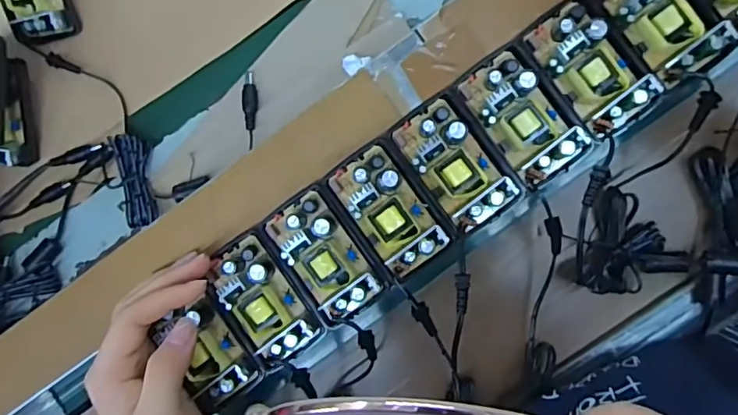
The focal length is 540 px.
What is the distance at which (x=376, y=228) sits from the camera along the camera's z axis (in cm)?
32.2

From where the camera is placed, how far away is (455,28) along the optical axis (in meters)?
0.337

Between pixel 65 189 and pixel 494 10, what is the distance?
33.3cm

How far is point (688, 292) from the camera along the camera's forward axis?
0.364 metres

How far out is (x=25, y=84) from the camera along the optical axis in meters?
0.390

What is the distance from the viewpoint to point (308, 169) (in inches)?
13.92

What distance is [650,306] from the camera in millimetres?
373

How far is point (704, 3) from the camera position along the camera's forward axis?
1.021 ft

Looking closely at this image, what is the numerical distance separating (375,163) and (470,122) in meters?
0.064

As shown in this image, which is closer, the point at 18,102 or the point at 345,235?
the point at 345,235

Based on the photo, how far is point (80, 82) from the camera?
40.4 cm

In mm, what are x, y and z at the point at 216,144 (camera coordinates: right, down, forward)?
(-111, -46, 393)

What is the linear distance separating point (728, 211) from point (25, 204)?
1.662ft

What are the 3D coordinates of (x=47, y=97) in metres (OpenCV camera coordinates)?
(-0.241, -0.082, 0.406)

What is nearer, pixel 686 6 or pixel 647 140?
pixel 686 6

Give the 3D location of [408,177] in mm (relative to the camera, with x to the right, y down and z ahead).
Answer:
(24, -18, 332)

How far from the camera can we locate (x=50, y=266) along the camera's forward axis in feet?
1.334

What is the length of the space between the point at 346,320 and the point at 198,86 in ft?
0.691

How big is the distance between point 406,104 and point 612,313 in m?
0.212

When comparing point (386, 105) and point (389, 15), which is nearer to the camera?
point (386, 105)

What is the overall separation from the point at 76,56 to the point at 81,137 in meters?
0.061
